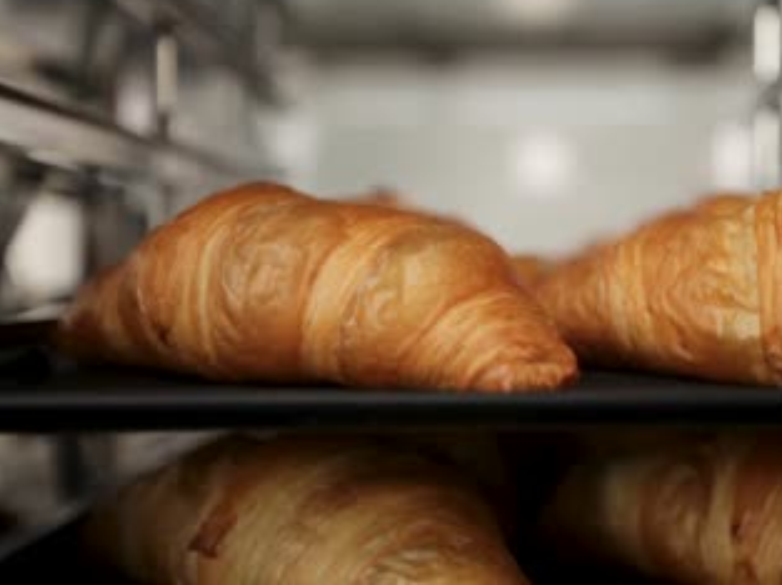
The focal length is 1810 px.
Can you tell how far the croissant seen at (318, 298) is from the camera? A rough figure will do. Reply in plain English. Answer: I'd say 490 millimetres.
